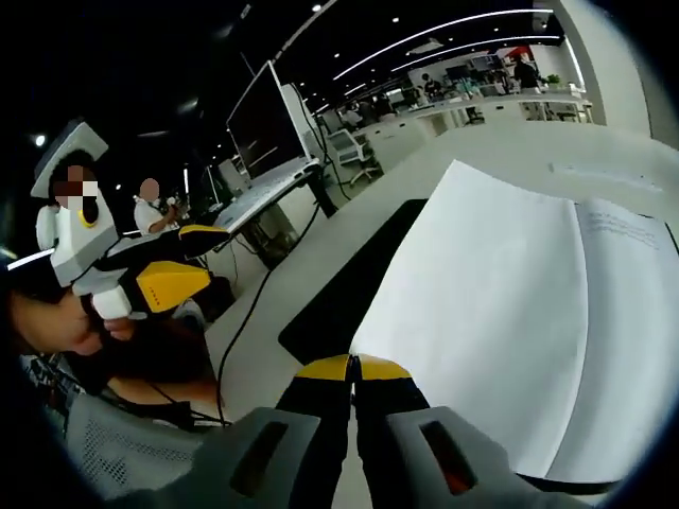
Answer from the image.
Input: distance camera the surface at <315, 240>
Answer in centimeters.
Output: 44.2cm
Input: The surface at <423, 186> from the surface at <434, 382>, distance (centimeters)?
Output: 38.2cm
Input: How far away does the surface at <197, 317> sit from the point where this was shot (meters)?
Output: 0.706m
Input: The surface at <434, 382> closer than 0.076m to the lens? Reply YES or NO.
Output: NO
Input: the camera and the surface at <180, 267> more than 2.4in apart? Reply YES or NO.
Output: YES
